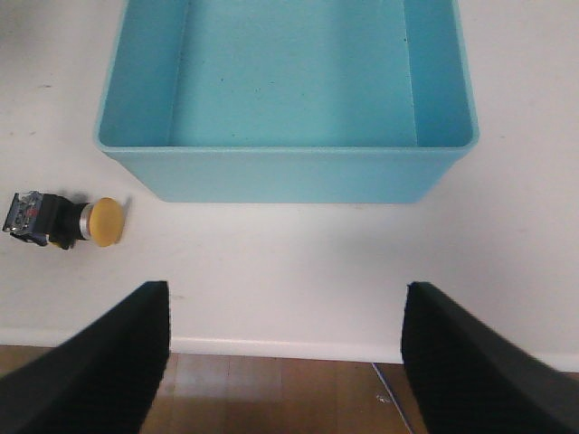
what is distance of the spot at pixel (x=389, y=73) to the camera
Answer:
0.423 m
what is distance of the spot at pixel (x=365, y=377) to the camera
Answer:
1.033 m
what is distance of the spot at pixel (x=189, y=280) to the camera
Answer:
0.360 m
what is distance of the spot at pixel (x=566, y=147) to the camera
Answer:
0.389 m
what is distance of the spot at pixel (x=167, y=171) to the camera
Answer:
0.319 m
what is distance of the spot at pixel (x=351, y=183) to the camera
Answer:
0.331 m
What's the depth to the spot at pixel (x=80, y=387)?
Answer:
0.069 m
